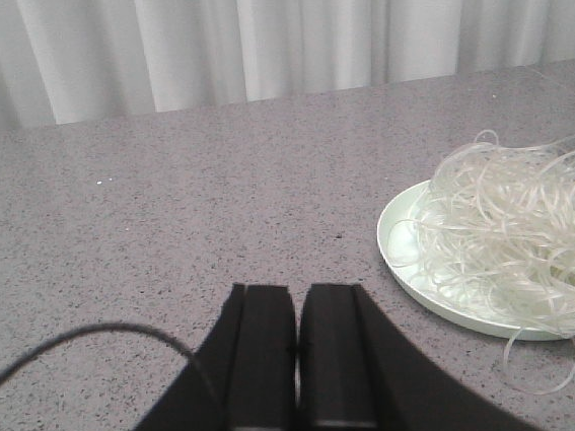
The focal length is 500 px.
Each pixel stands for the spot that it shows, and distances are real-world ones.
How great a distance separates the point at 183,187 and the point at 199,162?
0.05 m

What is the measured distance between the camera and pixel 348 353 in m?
0.09

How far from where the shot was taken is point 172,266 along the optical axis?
401mm

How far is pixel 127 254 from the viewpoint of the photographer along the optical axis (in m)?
0.42

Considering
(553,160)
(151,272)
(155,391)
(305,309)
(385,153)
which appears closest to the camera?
(305,309)

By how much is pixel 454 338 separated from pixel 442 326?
12 mm

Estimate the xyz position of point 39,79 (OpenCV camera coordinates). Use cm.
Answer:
(-32.2, -17.6, 65.3)

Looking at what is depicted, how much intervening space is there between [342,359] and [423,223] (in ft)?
1.04

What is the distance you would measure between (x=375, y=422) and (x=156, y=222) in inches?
15.78

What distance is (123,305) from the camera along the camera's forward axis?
1.207 ft

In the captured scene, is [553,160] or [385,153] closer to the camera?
[553,160]

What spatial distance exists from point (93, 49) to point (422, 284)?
1.739ft

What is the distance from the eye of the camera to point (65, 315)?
365mm

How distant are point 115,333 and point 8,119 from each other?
0.48 m

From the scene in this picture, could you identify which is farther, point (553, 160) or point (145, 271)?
point (145, 271)

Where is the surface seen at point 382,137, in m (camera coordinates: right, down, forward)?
(0.109, -0.089, 0.563)

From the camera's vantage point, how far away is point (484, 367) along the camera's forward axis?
29.7 centimetres

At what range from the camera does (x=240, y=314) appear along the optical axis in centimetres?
10.2

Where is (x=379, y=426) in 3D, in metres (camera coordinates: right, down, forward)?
(0.014, 0.032, 0.077)

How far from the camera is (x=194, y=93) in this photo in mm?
689

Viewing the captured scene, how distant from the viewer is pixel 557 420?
0.27 meters

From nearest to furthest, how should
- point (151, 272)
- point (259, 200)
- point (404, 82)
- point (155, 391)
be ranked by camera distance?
point (155, 391) → point (151, 272) → point (259, 200) → point (404, 82)

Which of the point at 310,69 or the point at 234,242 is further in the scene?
the point at 310,69
